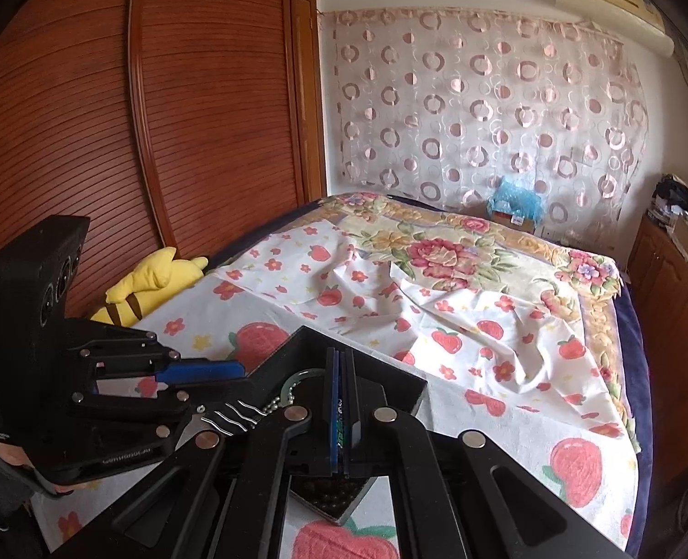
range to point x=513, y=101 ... 126.0cm
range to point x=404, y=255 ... 99.5cm
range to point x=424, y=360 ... 50.8cm
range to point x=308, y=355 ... 26.6cm
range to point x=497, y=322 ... 68.8cm
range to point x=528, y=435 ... 19.6cm
